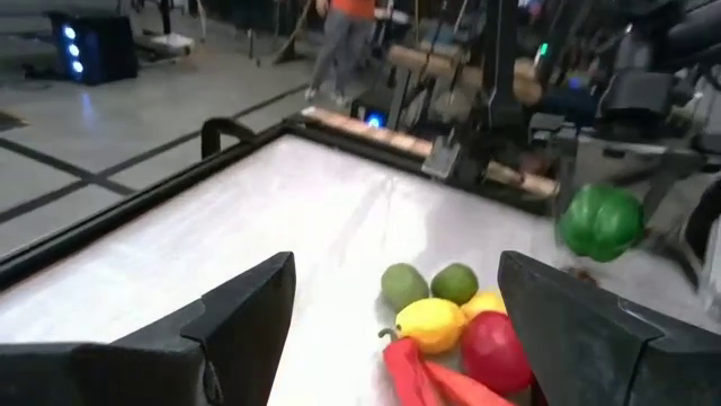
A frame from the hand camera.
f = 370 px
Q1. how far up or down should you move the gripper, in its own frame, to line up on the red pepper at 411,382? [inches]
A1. down: 6.9 inches

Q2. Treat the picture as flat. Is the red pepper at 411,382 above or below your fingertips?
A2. below

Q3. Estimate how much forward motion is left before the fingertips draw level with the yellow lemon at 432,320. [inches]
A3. 7.1 inches

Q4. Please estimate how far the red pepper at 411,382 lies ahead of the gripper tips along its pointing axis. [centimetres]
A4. 12.7 centimetres

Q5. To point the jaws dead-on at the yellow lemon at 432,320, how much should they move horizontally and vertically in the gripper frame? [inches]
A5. right: 2.0 inches; down: 6.1 inches

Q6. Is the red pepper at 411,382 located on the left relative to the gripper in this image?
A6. nope

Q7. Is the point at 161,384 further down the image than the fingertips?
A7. yep

